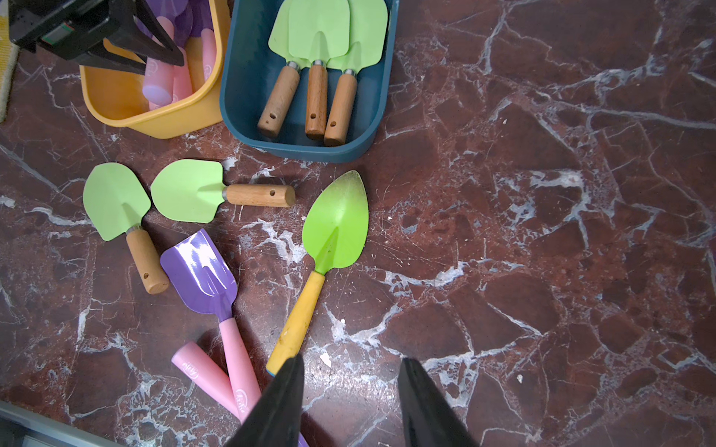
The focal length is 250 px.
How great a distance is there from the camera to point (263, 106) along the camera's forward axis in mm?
307

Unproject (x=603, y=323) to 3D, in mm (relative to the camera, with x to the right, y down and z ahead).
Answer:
(252, 91, 250)

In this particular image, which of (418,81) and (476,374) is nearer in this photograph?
(476,374)

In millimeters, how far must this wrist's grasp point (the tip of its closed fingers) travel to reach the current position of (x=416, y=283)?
194

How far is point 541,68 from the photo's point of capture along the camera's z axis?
279 millimetres

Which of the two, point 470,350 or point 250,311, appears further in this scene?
point 250,311

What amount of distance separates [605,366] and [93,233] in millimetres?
608

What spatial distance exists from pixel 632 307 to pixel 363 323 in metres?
0.27

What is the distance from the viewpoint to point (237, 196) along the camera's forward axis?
28.7cm

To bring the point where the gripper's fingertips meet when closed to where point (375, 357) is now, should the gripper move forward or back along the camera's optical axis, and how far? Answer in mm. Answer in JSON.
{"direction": "forward", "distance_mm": 179}

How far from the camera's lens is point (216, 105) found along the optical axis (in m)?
0.28

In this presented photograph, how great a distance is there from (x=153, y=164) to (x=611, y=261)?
538mm

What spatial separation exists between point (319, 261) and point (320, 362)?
0.10m

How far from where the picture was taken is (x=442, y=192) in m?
0.28

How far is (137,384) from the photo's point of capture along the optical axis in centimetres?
30.5

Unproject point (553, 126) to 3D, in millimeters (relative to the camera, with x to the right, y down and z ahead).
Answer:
(221, -100, 272)

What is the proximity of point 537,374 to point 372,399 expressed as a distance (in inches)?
6.66

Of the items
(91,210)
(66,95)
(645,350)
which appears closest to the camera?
(645,350)

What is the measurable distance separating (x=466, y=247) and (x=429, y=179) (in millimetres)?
80

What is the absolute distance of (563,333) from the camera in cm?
25.3

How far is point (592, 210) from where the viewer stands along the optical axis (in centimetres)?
26.0

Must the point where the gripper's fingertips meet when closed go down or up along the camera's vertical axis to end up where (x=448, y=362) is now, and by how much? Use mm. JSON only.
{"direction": "down", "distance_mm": 84}

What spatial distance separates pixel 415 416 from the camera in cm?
7.6

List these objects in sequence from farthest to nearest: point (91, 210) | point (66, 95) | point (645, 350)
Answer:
point (66, 95) → point (91, 210) → point (645, 350)

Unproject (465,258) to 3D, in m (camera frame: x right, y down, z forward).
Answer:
(0.125, 0.034, 0.271)

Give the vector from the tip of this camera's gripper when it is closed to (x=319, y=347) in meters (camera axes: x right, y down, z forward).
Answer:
(-0.035, 0.078, 0.187)
